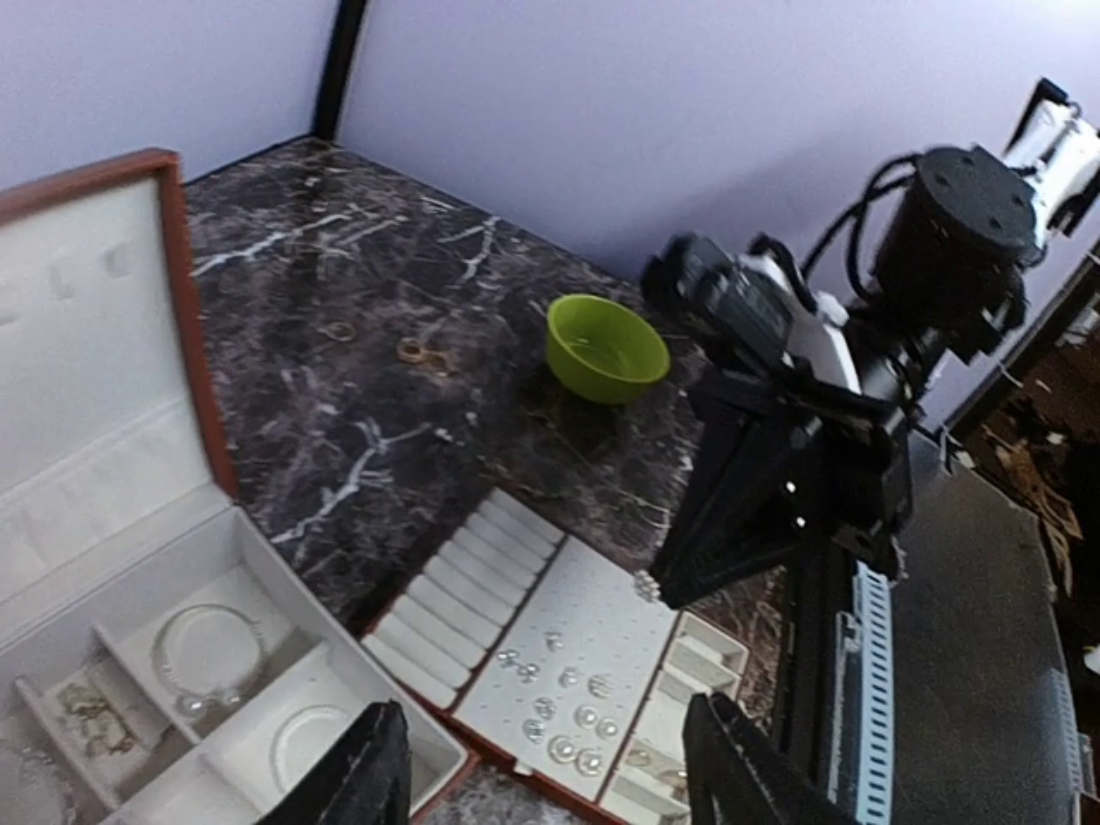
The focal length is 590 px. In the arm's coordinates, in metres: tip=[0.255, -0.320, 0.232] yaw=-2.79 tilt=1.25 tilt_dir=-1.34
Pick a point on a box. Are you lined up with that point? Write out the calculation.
Box: at (177, 678)
Where the gripper would land if it went straight down: below the image
Error right in the image ≈ -0.121 m
Error up in the image ≈ 0.054 m
Image right, in the arm's axes = (cos(yaw), sin(yaw)) = (cos(-2.79), sin(-2.79)) = (-0.939, -0.344)
Image up, in the arm's axes = (-sin(yaw), cos(yaw)) = (0.344, -0.939)
Move = error right · image right + error up · image up = -0.121 · (-0.939, -0.344) + 0.054 · (0.344, -0.939) = (0.132, -0.009) m
Goal = tip + move = (0.255, -0.320) + (0.132, -0.009) = (0.387, -0.329) m
Length of the move = √(0.132² + (-0.009)²) = 0.132 m
Lined up (within 0.02 m)? 0.132 ≥ 0.02, so no
